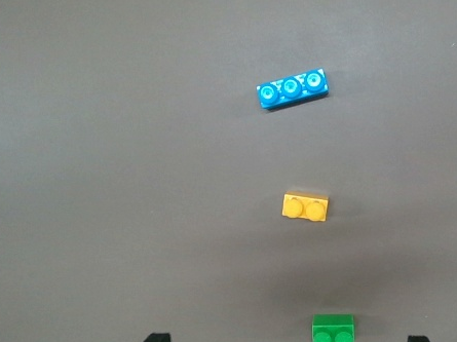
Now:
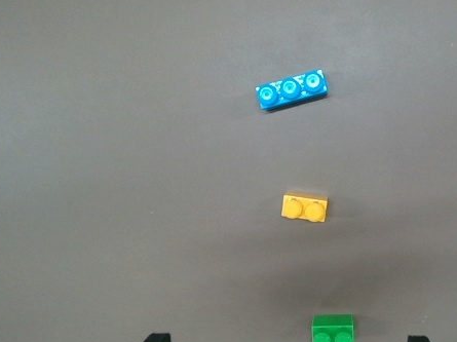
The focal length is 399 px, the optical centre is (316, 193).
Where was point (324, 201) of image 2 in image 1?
[324, 201]
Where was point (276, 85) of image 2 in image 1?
[277, 84]
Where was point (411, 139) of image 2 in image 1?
[412, 138]
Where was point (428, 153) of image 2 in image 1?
[429, 153]
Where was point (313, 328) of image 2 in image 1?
[314, 327]
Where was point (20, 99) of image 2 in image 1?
[19, 97]
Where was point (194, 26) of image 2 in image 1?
[195, 24]
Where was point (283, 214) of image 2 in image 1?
[284, 213]
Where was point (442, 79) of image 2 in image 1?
[443, 79]
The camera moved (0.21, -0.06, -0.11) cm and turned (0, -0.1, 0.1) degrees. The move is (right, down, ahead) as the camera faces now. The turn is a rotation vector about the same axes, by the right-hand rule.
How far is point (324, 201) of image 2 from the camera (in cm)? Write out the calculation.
Same point in image 1: (324, 201)
Lens distortion: small
Corrected for the turn = (324, 201) rotated by (0, 0.1, -0.1) degrees = (325, 201)
Shift in x = 325 - 324 = 1 px, too small to triangulate
Depth ≈ 56.7 cm
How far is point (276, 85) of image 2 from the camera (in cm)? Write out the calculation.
Same point in image 1: (277, 84)
Lens distortion: small
Corrected for the turn = (277, 84) rotated by (0, 0.1, -0.1) degrees = (278, 84)
Shift in x = 278 - 276 = 2 px, too small to triangulate
Depth ≈ 54.0 cm
